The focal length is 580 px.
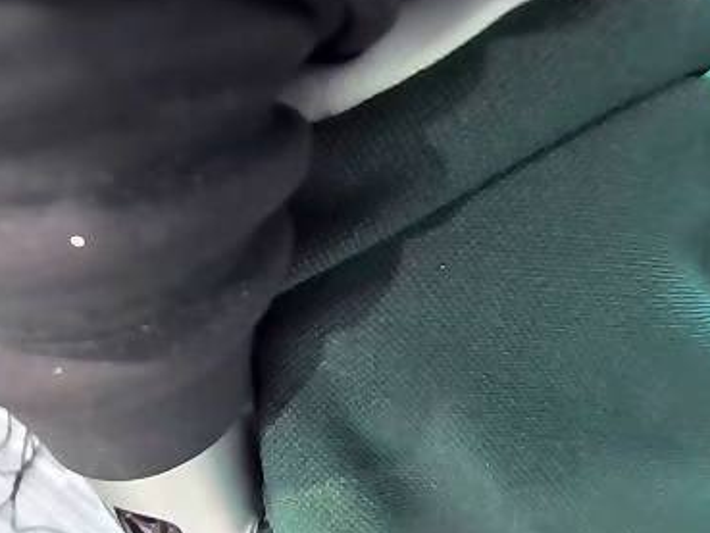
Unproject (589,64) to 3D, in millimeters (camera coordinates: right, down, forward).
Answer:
(28, -24, 69)

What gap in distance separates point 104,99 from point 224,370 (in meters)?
0.03

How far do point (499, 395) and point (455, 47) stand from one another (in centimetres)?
4.4

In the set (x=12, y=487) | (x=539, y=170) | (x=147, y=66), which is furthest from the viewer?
(x=12, y=487)

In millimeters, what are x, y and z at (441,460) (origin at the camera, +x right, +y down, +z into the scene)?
(12, 26, 77)

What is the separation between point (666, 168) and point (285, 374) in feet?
0.18

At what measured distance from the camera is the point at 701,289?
0.262ft

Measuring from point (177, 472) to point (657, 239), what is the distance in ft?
0.22

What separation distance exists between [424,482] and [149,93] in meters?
0.06

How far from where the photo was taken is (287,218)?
6.5cm

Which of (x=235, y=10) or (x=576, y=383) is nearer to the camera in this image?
(x=235, y=10)

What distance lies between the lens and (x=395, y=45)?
65 mm

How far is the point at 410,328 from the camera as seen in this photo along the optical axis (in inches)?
2.95

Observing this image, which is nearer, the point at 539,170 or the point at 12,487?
the point at 539,170

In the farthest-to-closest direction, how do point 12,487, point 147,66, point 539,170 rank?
point 12,487 → point 539,170 → point 147,66

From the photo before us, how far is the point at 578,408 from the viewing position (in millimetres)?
77

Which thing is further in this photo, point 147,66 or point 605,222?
point 605,222

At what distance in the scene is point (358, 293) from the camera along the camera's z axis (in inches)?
2.93

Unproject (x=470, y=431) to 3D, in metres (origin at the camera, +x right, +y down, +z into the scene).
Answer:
(0.015, 0.022, 0.077)

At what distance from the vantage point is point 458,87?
6.7 centimetres

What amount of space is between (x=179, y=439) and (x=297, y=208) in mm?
30

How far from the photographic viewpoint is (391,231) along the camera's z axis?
0.07m

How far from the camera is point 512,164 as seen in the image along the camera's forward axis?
0.07 m
